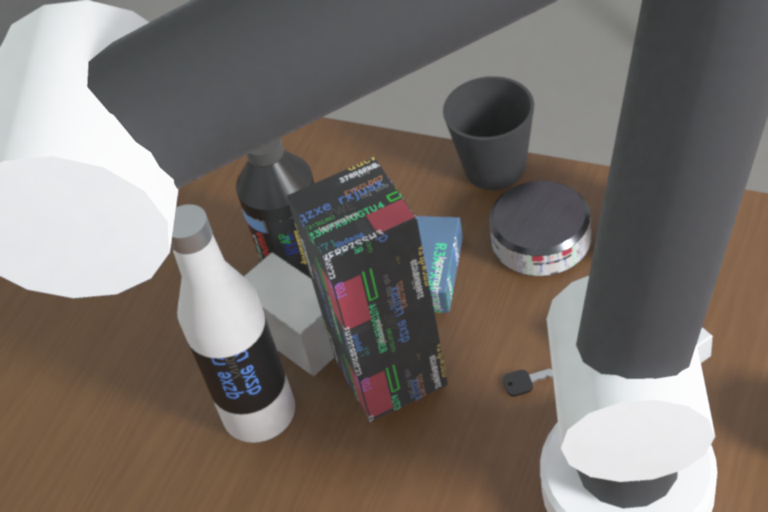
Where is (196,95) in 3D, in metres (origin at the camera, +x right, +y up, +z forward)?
(-0.081, 0.069, 0.559)

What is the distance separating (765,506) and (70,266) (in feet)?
1.842

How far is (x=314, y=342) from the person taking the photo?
1.036m

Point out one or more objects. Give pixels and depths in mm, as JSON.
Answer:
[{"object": "bottle", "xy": [229, 334], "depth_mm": 923}, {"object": "box", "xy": [292, 313], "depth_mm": 1030}]

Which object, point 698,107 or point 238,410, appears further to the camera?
point 238,410

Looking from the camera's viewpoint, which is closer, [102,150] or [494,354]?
[102,150]

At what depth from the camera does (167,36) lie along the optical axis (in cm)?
56.6

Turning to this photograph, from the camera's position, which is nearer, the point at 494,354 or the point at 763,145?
the point at 494,354

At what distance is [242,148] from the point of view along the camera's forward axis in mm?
582

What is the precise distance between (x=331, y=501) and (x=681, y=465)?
28.0cm

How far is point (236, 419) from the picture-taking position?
100.5cm

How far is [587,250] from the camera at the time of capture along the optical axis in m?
1.098

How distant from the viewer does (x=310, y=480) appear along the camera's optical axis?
3.272 ft

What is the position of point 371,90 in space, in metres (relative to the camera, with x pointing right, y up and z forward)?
(-0.006, 0.074, 0.580)

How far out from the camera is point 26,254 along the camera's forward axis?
58.9cm

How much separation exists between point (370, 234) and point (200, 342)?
154 millimetres

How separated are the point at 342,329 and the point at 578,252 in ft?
0.810

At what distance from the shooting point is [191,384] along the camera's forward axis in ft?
3.520
